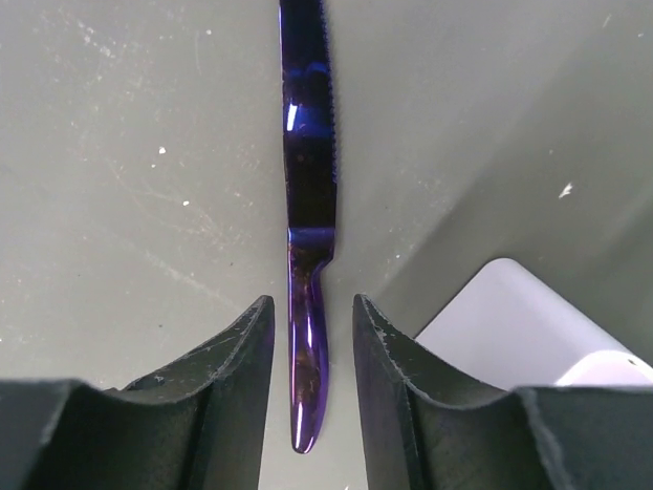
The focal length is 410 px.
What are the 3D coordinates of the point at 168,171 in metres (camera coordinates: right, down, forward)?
(-0.060, -0.028, 0.156)

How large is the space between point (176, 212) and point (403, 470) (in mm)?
131

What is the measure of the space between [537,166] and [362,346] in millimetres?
100

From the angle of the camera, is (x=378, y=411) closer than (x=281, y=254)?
Yes

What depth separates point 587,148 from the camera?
0.154 metres

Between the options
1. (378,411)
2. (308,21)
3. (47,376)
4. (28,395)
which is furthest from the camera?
(47,376)

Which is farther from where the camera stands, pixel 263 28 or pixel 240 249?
pixel 240 249

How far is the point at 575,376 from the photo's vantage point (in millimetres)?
104

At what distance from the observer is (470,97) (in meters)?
0.148

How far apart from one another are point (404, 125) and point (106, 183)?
115 millimetres

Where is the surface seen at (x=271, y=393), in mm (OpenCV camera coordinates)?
(-26, 70, 191)

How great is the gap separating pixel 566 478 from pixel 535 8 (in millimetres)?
155

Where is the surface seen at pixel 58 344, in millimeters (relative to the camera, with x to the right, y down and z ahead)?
(-121, 45, 181)

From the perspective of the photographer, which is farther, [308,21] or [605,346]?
[308,21]

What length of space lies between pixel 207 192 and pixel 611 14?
0.156 m

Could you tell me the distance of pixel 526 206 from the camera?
16.2cm

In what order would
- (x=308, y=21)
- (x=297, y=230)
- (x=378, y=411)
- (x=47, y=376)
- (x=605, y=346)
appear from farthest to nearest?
(x=47, y=376), (x=297, y=230), (x=308, y=21), (x=605, y=346), (x=378, y=411)

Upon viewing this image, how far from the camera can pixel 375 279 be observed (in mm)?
172

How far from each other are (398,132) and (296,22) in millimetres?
52

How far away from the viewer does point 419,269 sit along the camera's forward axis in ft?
0.559

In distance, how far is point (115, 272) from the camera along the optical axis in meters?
0.170

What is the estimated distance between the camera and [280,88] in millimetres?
146

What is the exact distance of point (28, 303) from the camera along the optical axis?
0.573 ft
